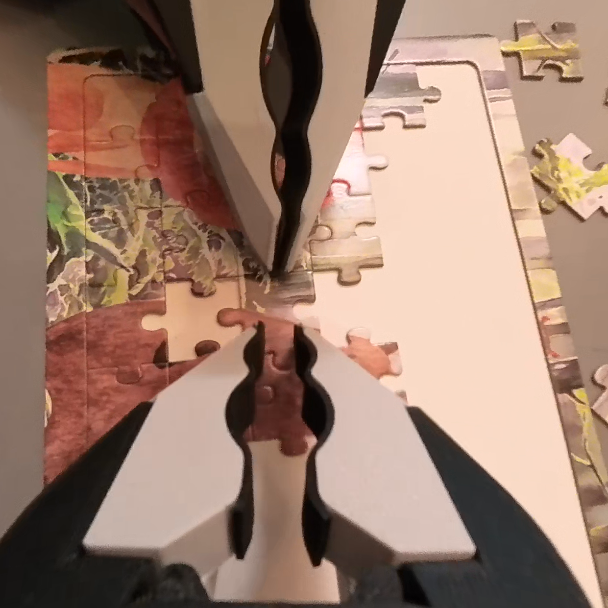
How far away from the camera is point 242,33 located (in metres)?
0.123

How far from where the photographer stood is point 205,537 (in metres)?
0.061

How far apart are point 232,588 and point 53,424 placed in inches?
3.60

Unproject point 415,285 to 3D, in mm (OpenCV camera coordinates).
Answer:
(47, -6, 177)

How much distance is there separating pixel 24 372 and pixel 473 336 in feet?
0.601

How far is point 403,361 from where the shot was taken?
0.538ft

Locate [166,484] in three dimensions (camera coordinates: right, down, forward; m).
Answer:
(-0.026, 0.034, 0.068)

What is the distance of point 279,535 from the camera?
13.5 cm

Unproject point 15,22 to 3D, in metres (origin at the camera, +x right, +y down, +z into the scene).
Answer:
(-0.137, -0.130, 0.202)

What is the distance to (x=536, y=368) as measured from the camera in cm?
16.9

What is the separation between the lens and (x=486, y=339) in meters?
0.171

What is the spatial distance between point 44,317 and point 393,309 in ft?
0.472

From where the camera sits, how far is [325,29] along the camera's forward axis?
0.135 metres

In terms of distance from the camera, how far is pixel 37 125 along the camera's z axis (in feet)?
0.605

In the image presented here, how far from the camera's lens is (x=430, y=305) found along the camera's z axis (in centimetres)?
17.4
